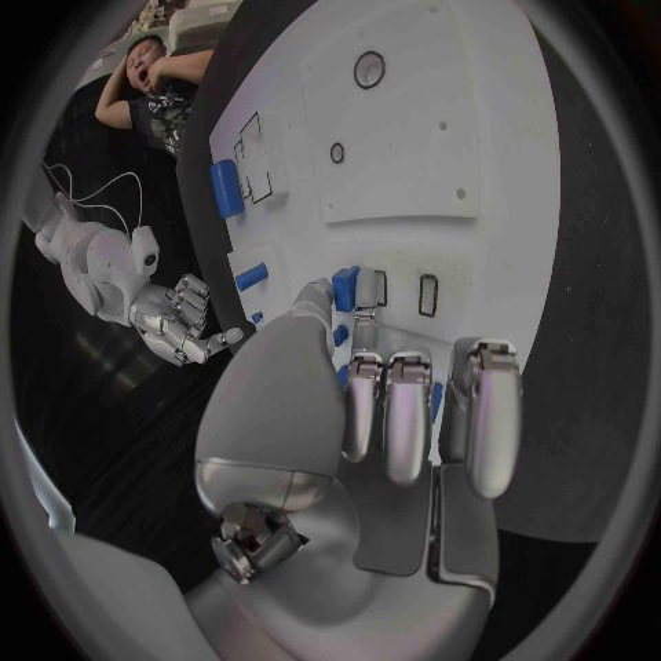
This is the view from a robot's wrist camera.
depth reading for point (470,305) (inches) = 4.1
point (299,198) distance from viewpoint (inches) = 6.2
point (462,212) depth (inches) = 3.2
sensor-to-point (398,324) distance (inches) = 5.5
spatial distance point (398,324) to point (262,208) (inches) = 7.3
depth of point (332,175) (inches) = 4.7
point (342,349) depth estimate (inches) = 8.2
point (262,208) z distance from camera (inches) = 7.7
